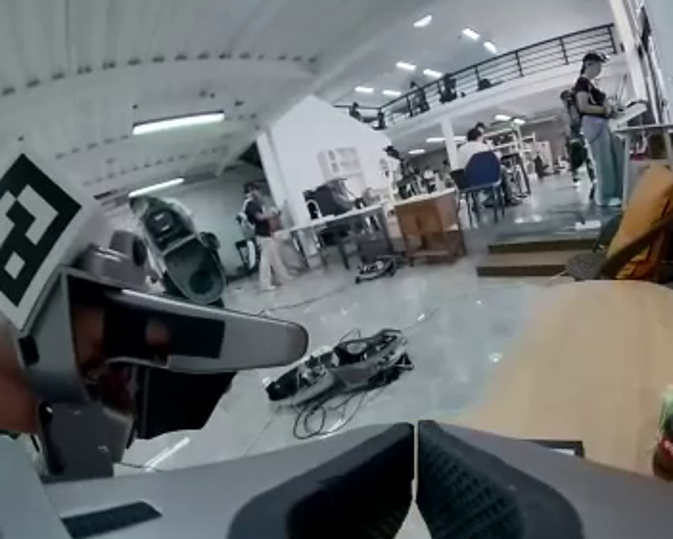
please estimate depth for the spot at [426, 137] Measured from the camera, the spot at [426, 137] is 5.20 m away.
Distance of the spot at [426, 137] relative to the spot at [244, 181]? The vector from the spot at [244, 181] to the spot at [426, 137] has a length of 3.65 m.
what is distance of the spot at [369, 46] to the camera The spot at [369, 46] is at a depth of 2.95 m.
